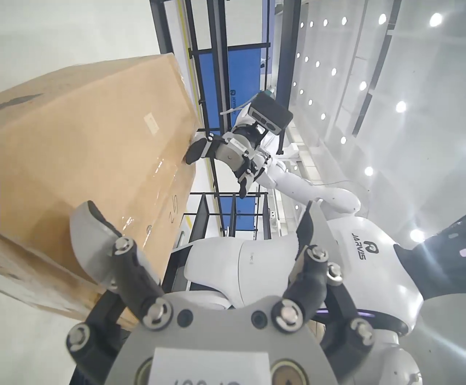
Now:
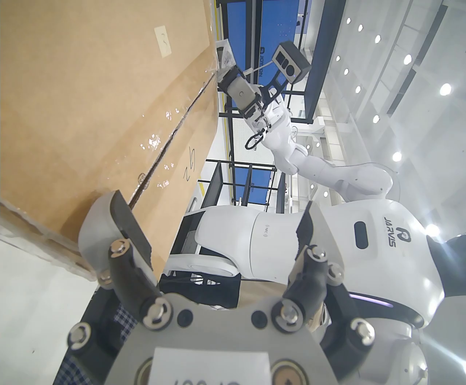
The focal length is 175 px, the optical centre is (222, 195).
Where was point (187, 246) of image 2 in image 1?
[177, 283]
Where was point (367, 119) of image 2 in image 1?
[336, 141]
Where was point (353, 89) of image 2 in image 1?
[318, 116]
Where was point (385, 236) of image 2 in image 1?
[355, 250]
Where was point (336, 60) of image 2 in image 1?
[300, 93]
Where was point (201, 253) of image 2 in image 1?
[191, 289]
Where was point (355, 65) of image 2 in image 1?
[318, 96]
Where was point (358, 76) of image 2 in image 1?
[321, 105]
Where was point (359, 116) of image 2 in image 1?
[327, 139]
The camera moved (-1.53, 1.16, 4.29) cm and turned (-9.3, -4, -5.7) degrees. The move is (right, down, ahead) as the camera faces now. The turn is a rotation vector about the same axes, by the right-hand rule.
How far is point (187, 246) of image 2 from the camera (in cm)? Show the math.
In image 1: (177, 283)
Lens distortion: small
Corrected for the turn = (177, 283) rotated by (9.3, 4, 5.7) degrees = (186, 245)
Disparity in x = 186 - 187 = -1 px, too small to triangulate
Depth ≈ 65.5 cm
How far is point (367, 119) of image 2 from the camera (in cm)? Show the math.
In image 1: (336, 141)
Lens distortion: too large to triangulate
Depth ≈ 416.3 cm
